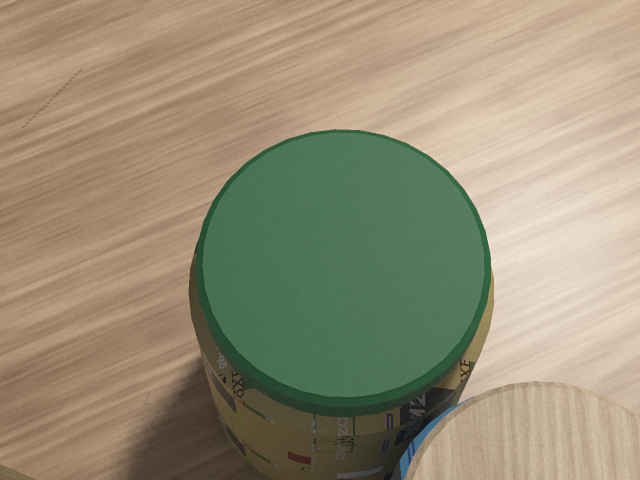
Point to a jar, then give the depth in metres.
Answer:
(338,303), 0.322 metres

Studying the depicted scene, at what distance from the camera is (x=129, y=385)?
433 mm

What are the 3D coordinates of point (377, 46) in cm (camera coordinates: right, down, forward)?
(2.2, -7.4, 48.2)

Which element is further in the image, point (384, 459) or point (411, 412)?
point (384, 459)

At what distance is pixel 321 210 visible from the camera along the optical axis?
33.1cm

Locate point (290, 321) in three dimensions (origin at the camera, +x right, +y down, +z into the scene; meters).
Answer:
(-0.007, 0.021, 0.320)

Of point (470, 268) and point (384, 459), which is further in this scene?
point (384, 459)

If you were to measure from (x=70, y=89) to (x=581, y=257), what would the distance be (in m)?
0.20

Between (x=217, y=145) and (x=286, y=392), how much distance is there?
0.559ft

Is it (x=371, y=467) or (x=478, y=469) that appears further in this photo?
(x=371, y=467)

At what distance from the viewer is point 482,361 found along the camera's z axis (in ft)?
1.44

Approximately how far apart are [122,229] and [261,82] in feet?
0.25

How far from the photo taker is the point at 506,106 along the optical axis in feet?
1.55

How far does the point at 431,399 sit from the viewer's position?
1.089 feet

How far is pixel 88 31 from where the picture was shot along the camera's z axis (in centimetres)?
48.3

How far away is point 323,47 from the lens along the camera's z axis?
0.48 meters

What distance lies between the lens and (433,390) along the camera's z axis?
0.33m

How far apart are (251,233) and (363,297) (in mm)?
34
